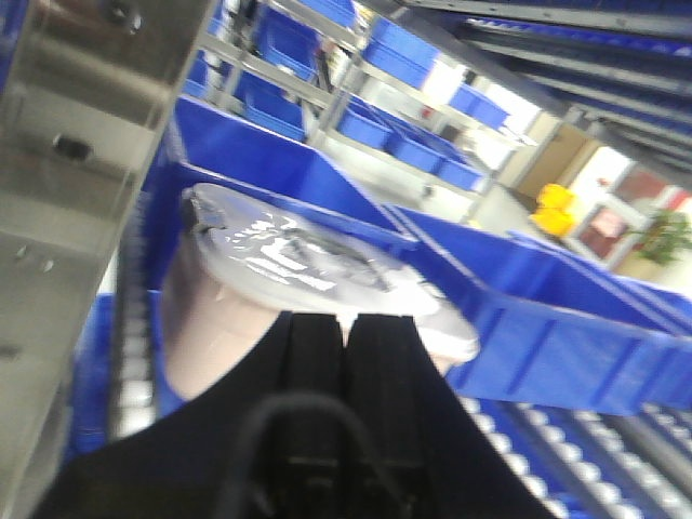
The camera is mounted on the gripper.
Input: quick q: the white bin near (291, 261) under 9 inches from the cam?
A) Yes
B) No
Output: B)
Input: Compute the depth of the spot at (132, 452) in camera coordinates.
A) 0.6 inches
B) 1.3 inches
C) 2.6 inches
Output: C)
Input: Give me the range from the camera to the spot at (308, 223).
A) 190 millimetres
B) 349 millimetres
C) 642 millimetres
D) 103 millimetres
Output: C)
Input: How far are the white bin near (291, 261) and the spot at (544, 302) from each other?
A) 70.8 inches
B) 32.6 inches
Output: B)
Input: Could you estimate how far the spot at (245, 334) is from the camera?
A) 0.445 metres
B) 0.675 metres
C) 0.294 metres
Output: A)
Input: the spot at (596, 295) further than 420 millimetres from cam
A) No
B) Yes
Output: B)
